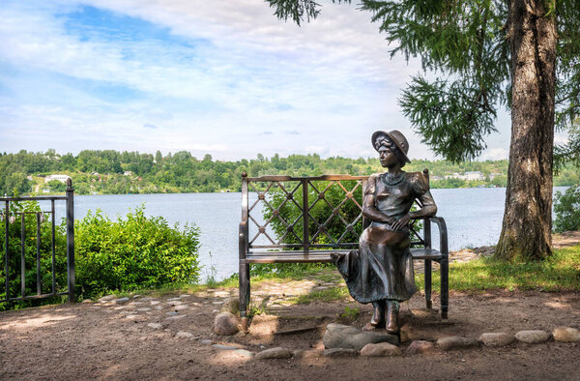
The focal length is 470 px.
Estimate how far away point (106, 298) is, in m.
6.20
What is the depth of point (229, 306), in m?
4.97
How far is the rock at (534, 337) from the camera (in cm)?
391.2
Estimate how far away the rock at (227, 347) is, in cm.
398.4
